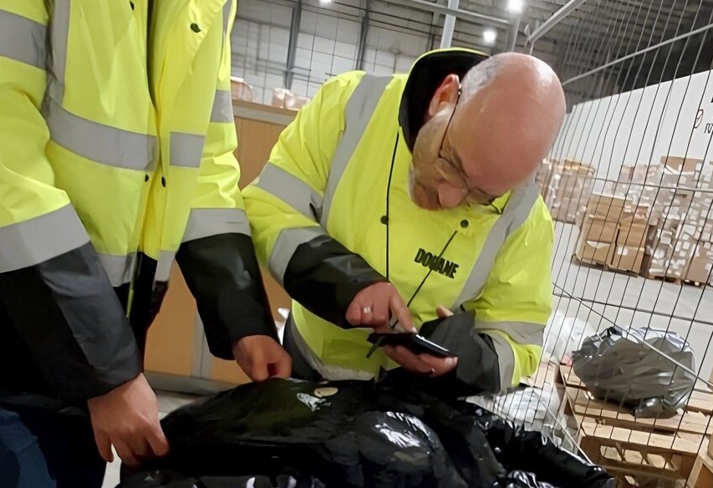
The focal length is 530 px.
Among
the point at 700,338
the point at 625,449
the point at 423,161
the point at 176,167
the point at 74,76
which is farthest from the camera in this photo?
the point at 700,338

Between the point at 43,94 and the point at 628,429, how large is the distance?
241 centimetres

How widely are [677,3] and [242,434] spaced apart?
6.11 ft

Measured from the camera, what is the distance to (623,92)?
2.02m

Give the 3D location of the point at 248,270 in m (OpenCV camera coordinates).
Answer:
(-0.19, 0.05, 0.93)

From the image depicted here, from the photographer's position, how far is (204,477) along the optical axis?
2.17 ft

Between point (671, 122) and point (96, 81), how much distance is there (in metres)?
3.91

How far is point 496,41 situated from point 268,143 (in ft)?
6.10

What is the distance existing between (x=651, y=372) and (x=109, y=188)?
2262mm

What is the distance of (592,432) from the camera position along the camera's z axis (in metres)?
2.14

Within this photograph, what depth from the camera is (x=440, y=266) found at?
3.40 feet

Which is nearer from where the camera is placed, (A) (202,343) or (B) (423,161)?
(B) (423,161)

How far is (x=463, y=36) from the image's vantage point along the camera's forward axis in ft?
39.3

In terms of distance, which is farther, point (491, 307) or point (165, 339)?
point (165, 339)

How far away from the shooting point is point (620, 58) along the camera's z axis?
1825mm

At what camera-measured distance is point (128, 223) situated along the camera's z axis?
76 cm

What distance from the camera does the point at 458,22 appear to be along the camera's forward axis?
11.4 m

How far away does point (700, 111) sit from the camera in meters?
2.34

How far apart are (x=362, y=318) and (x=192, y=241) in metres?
0.32

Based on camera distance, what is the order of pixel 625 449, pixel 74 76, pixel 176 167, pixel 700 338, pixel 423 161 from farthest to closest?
pixel 700 338 > pixel 625 449 > pixel 423 161 > pixel 176 167 > pixel 74 76

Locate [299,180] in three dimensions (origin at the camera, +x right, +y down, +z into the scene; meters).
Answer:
(-0.11, -0.13, 1.08)

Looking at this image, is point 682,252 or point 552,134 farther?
point 682,252

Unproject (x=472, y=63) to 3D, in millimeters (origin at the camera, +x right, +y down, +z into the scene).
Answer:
(229, -353, 1036)
